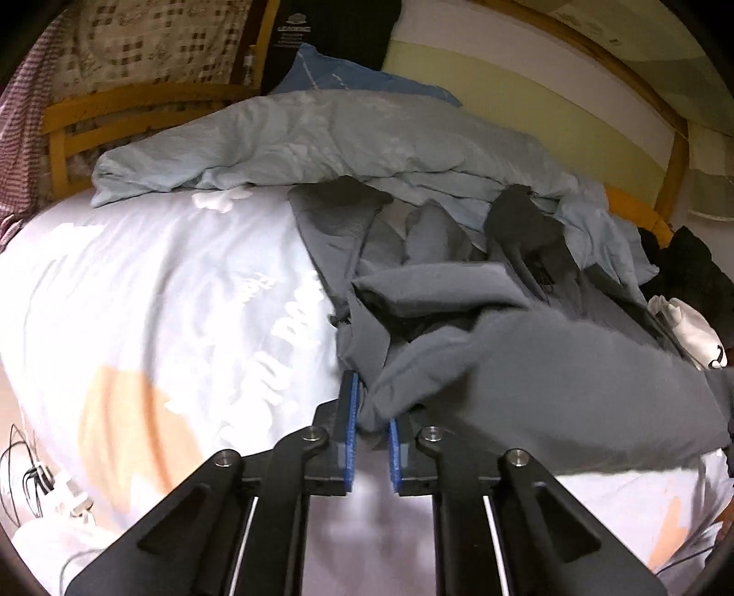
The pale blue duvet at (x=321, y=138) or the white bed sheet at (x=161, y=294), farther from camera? The pale blue duvet
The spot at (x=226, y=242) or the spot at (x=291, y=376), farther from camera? The spot at (x=226, y=242)
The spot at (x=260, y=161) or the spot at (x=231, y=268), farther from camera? The spot at (x=260, y=161)
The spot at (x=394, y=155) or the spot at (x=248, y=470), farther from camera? The spot at (x=394, y=155)
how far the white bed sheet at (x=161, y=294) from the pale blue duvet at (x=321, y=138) 53.1 cm
